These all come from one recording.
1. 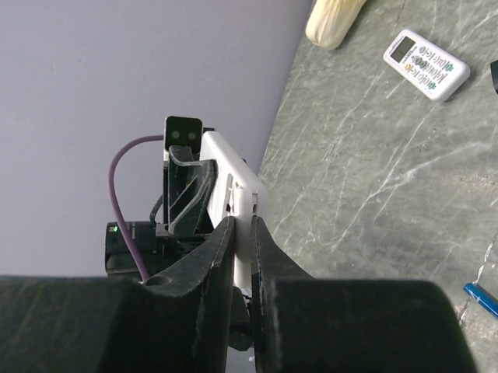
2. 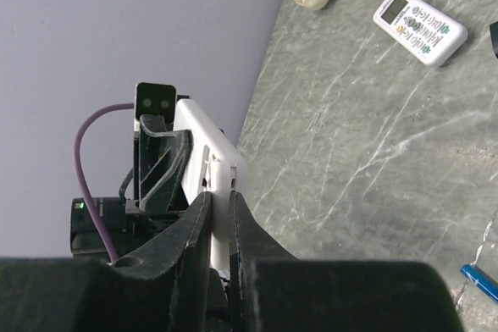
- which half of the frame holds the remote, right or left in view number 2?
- Right.
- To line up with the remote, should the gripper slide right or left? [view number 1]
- Right.
